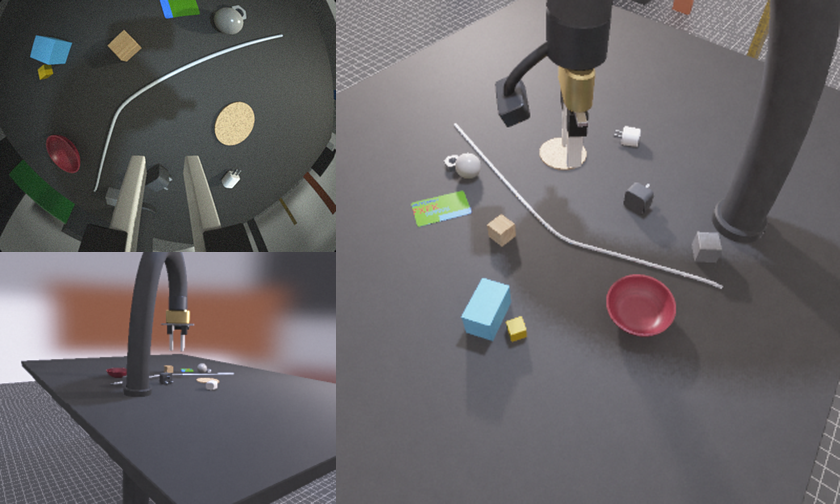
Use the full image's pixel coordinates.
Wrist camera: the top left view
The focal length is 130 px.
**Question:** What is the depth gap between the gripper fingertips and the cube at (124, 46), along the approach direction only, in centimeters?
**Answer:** 7.9 centimeters.

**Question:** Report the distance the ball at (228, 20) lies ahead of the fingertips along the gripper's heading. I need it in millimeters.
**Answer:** That'd be 72 millimeters.

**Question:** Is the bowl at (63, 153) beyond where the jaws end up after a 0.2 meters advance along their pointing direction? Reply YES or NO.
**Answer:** NO

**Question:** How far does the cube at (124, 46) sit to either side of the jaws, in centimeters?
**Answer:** Roughly 5.1 centimeters left.

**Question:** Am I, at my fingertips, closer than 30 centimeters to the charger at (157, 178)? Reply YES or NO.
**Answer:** YES

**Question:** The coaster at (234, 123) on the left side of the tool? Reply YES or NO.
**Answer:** NO

